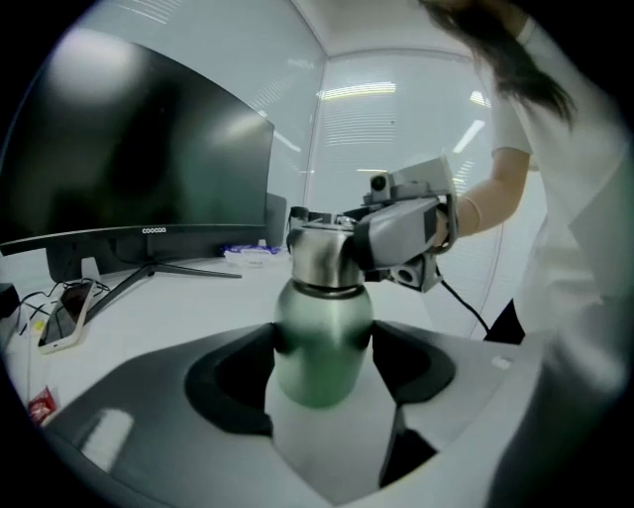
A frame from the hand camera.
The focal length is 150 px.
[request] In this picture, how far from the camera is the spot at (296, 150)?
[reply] 29.5 in
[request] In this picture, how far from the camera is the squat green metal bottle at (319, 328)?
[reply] 2.6 in
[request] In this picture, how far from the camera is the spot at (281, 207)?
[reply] 26.7 in
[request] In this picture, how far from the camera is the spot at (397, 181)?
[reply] 5.6 in
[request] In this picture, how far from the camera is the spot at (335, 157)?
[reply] 32.3 in
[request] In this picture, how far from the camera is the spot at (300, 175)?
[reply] 33.1 in
